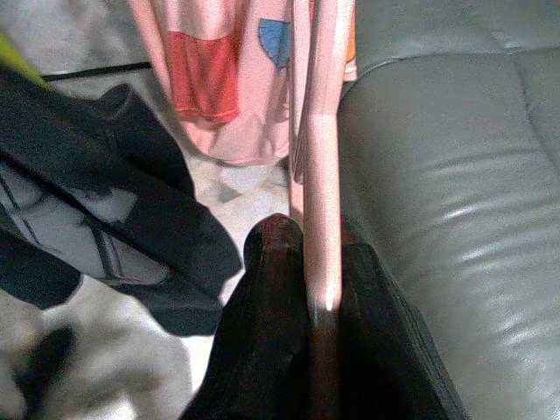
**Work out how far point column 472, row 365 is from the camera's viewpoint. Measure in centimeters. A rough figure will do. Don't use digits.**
Thirty-two centimetres

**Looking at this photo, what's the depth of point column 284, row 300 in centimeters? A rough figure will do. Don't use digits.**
Six centimetres

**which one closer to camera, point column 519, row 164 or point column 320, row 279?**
Point column 320, row 279

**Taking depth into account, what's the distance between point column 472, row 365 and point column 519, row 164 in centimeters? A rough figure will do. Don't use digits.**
Twenty-two centimetres

